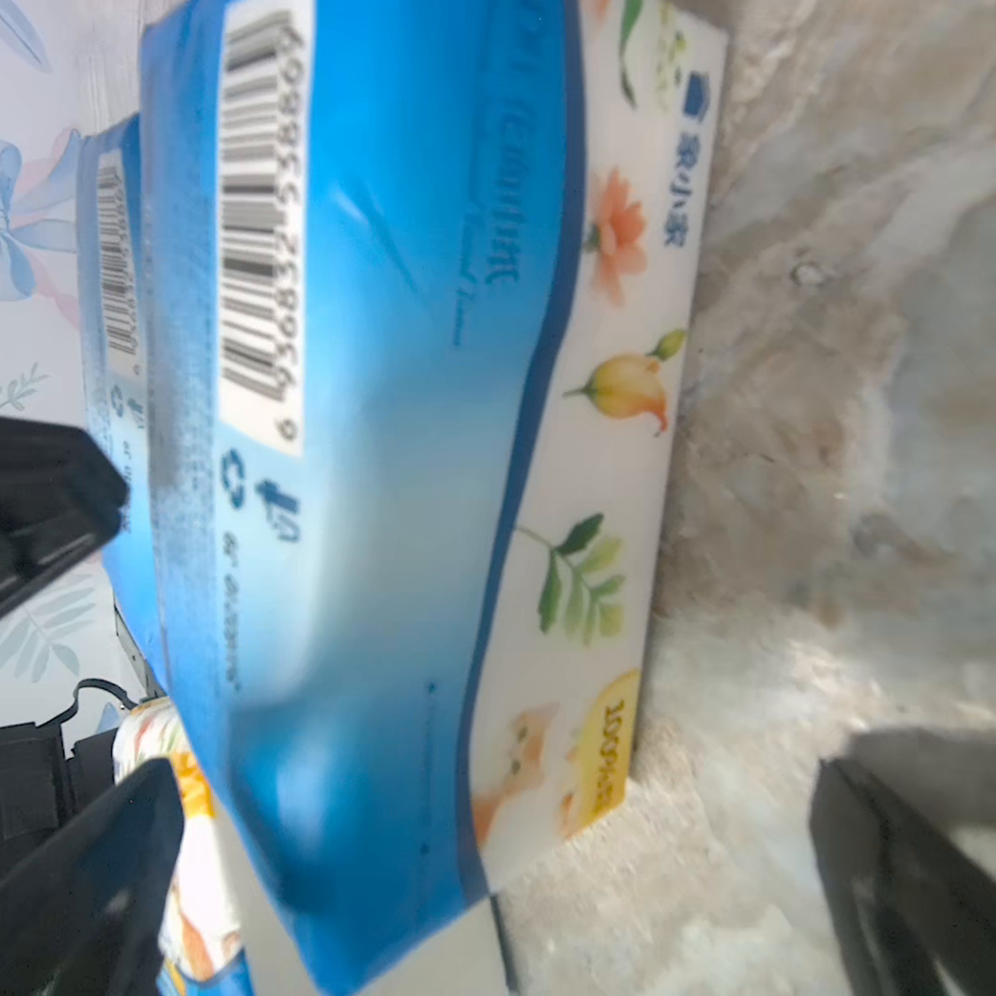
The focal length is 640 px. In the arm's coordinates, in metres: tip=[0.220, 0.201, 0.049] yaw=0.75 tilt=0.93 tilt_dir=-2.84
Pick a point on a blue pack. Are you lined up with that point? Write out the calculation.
Blue pack: at (388, 354)
Where the gripper would land, going straight down: (684, 704)
Offset right in the image ≈ 0.000 m
Offset up in the image ≈ 0.060 m
Image right, in the arm's axes = (cos(yaw), sin(yaw)) = (cos(0.75), sin(0.75)) = (0.732, 0.682)
Image up, in the arm's axes = (-sin(yaw), cos(yaw)) = (-0.682, 0.732)
Move = offset right · image right + offset up · image up = 0.000 · (0.732, 0.682) + 0.060 · (-0.682, 0.732) = (-0.041, 0.044) m
New position = tip + move = (0.220, 0.201) + (-0.041, 0.044) = (0.179, 0.245) m
Distance to move = √((-0.041)² + 0.044²) = 0.060 m
Lined up (within 0.02 m)? 0.060 ≥ 0.02, so no
